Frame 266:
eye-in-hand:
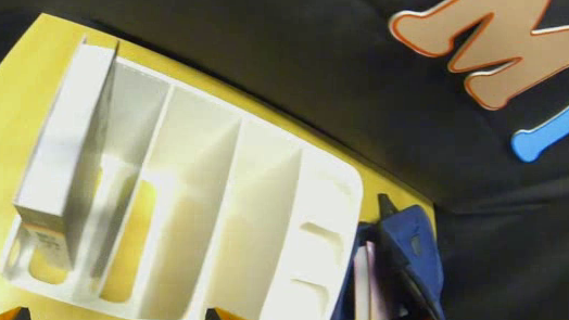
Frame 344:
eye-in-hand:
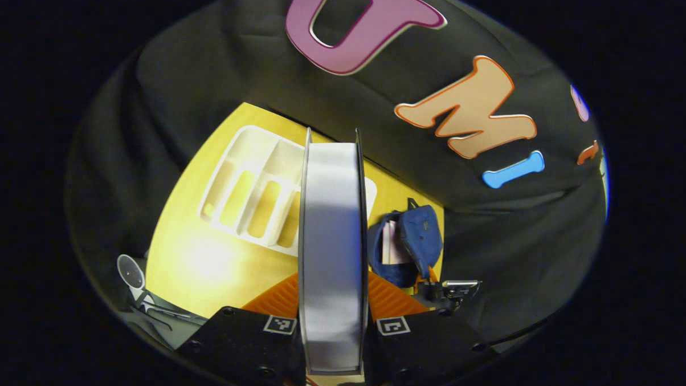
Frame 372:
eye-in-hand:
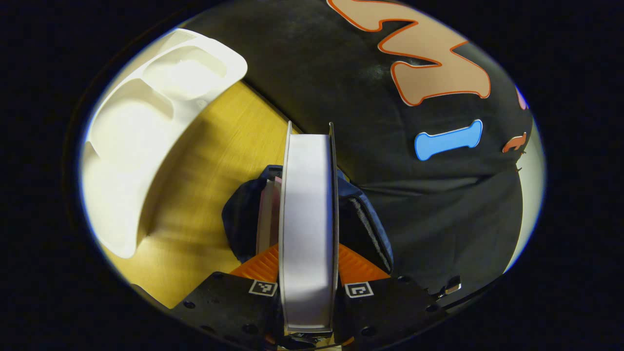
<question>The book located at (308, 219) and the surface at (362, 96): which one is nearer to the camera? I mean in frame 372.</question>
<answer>the book located at (308, 219)</answer>
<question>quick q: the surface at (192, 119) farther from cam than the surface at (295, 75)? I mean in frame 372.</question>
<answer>no</answer>
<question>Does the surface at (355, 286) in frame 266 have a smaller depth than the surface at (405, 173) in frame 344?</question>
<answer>yes</answer>
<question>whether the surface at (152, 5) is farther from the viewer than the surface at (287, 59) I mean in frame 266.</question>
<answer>no</answer>
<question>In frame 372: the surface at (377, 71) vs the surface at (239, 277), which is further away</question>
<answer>the surface at (377, 71)</answer>
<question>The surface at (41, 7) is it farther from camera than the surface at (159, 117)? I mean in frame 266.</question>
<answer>yes</answer>
